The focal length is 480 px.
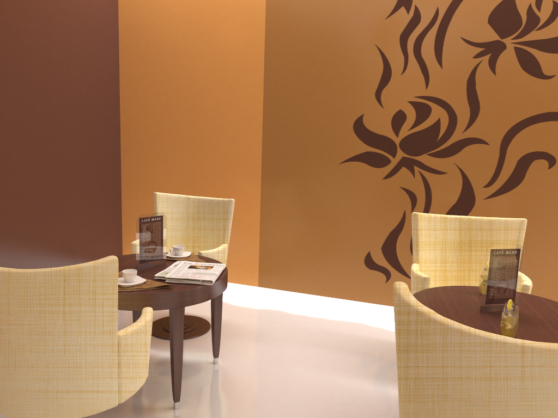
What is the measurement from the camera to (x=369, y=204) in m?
4.04

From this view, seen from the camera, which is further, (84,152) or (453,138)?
(84,152)

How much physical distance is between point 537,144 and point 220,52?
2.71 metres

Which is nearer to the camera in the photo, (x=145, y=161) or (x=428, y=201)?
(x=428, y=201)

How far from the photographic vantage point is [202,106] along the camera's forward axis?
4446 mm

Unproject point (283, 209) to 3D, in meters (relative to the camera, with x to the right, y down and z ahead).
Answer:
(0.04, 0.01, 4.31)

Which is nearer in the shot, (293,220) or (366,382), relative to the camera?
(366,382)

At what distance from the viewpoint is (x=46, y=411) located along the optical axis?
189cm

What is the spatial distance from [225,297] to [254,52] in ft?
7.28

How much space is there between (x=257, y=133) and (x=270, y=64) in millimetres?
598

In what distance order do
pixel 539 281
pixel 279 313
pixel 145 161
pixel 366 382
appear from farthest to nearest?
pixel 145 161 > pixel 279 313 > pixel 539 281 > pixel 366 382

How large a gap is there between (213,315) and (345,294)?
149 cm

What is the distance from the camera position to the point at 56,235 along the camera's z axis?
13.5 feet

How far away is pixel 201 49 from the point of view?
172 inches

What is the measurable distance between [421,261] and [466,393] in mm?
1960

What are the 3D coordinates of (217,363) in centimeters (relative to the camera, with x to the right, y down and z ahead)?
(-40, 102, 319)

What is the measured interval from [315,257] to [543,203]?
184cm

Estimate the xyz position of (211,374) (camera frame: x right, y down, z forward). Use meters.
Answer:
(-0.42, 1.04, 3.04)

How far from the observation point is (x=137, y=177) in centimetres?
480

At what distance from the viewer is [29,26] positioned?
3.67m

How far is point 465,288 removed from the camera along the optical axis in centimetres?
274

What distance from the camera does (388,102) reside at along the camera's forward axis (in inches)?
153

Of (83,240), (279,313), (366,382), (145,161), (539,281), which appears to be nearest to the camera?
(366,382)
